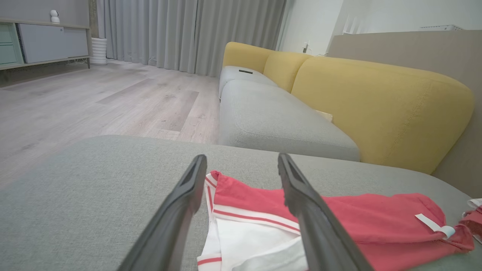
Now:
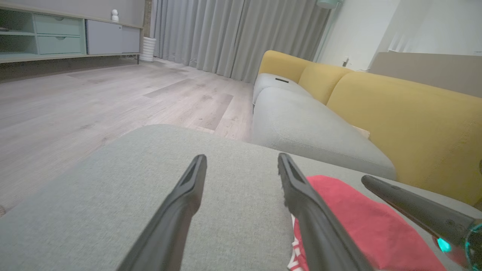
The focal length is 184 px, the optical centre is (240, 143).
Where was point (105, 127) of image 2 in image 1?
[51, 143]
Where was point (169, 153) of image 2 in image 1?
[102, 172]
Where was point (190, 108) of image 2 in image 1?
[151, 110]
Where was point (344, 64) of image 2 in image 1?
[304, 50]
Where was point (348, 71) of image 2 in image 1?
[308, 56]
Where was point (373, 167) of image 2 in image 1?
[337, 150]
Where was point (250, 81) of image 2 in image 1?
[216, 75]
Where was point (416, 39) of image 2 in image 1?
[367, 20]
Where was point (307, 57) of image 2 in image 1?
[269, 46]
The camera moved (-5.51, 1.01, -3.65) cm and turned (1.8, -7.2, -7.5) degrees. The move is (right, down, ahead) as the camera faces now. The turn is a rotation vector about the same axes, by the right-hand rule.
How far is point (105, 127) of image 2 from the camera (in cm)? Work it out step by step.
Match in image 1: (51, 143)
Lens distortion: too large to triangulate
Depth by eye ~ 104.0 cm
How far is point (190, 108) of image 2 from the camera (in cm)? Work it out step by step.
Match in image 1: (151, 110)
Lens distortion: small
With the camera's turn undone = (151, 110) rotated by (-1.8, 7.2, 7.5) degrees = (183, 108)
Shift in x = 183 - 190 = -7 px, too small to triangulate
Depth by eye ~ 164.5 cm
